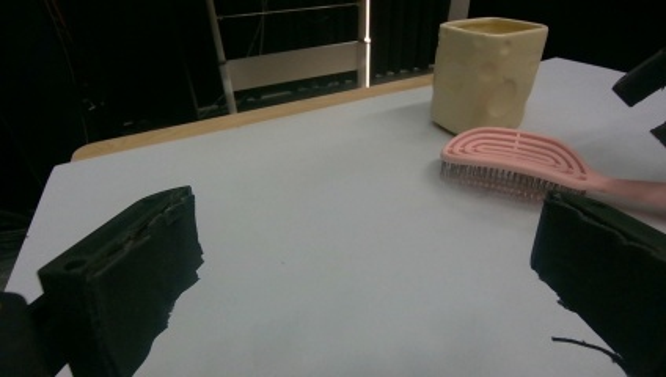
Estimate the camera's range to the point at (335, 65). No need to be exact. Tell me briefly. Relative to the camera, the point at (335, 65) sits at a depth of 73 inches.
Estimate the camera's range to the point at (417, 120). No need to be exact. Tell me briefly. Relative to the camera, the point at (417, 120) sits at a depth of 17 inches.
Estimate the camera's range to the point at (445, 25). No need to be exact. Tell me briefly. Relative to the camera, the point at (445, 25) sits at a depth of 14 inches.
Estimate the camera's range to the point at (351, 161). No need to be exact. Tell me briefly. Relative to the camera, the point at (351, 161) sits at a depth of 14 inches.
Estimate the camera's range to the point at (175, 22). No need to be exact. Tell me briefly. Relative to the camera, the point at (175, 22) sits at a depth of 55 inches.
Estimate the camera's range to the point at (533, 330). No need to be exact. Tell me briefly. Relative to the camera, the point at (533, 330) sits at a depth of 7 inches.
